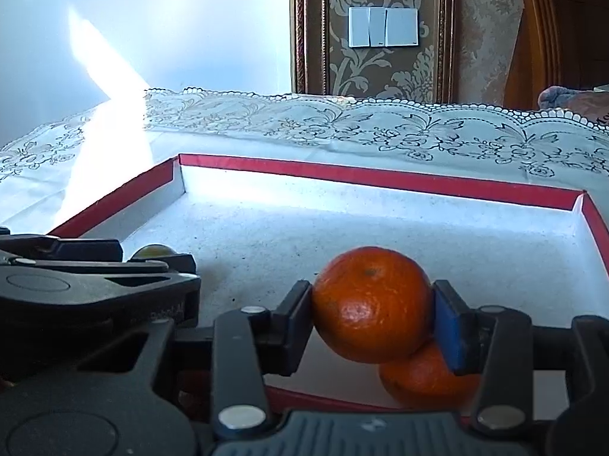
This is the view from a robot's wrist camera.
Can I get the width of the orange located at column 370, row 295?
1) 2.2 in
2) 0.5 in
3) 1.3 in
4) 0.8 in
3
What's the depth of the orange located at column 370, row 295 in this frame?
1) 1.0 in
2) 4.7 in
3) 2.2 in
2
